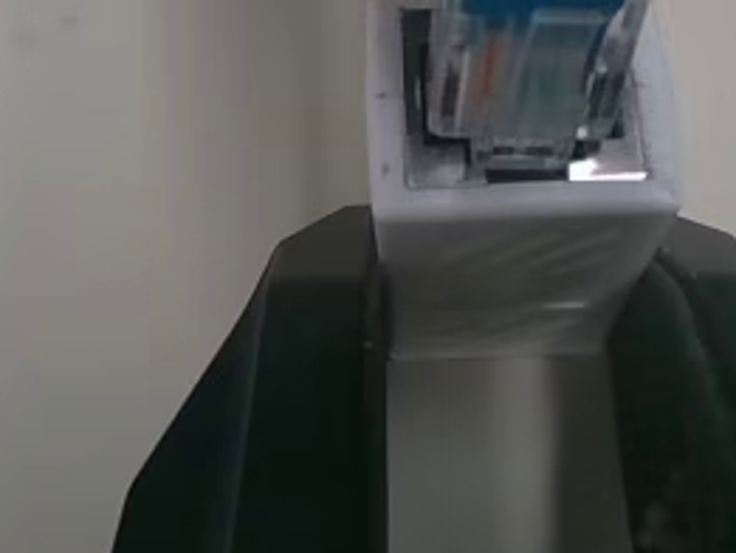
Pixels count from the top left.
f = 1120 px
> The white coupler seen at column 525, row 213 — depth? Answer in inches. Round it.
3 in.
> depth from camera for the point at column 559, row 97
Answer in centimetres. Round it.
7 cm or so.
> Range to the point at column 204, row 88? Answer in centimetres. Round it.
Looks like 12 cm.
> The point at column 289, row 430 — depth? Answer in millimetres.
Roughly 68 mm.
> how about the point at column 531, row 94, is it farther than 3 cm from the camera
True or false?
true
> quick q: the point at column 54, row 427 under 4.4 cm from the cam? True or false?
false
